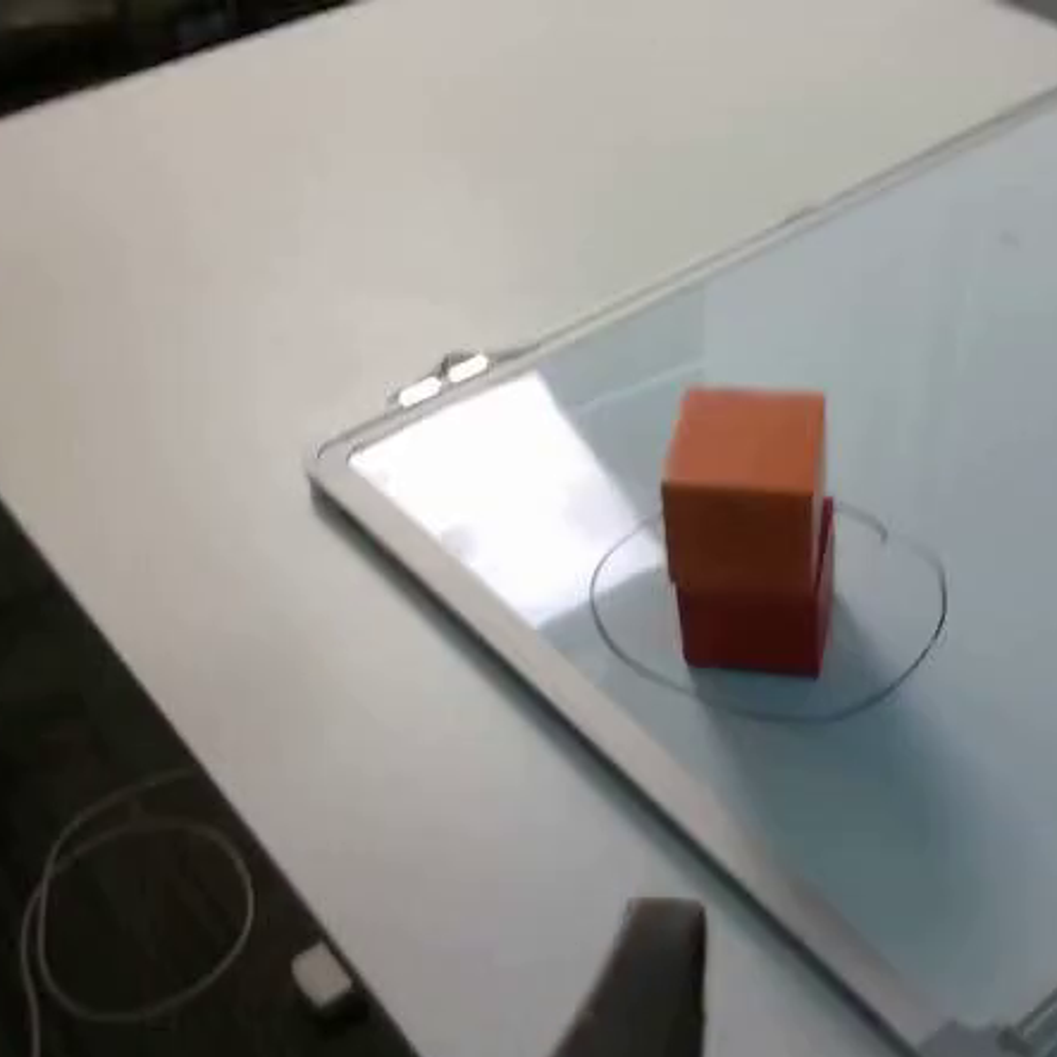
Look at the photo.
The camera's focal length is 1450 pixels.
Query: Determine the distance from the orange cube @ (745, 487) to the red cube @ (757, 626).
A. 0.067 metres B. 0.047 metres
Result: A.
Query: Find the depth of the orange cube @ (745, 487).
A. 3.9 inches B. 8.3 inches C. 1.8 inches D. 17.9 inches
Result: D.
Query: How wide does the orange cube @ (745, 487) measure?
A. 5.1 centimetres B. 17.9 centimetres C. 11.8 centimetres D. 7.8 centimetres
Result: A.
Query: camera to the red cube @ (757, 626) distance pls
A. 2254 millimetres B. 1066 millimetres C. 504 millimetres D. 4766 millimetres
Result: C.
